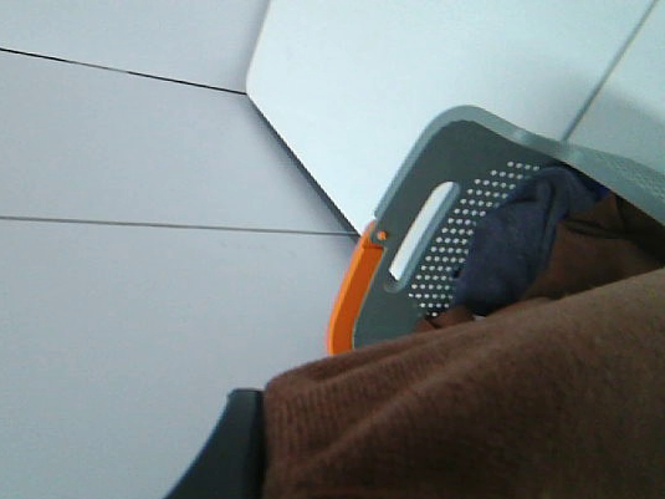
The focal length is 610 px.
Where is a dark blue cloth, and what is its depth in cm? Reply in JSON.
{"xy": [513, 235], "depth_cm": 48.0}
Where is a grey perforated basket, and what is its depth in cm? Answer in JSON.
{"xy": [472, 149], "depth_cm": 43.2}
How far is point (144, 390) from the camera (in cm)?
55.9
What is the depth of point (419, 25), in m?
0.70
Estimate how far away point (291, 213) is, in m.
0.90
